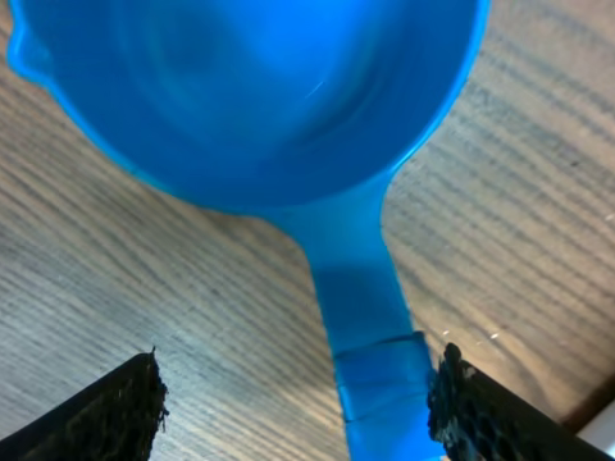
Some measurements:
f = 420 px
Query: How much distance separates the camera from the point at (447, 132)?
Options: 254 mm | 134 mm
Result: 134 mm
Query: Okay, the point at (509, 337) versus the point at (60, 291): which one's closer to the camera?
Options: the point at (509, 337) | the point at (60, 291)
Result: the point at (60, 291)
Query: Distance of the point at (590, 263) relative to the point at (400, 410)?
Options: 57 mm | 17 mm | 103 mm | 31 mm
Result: 103 mm
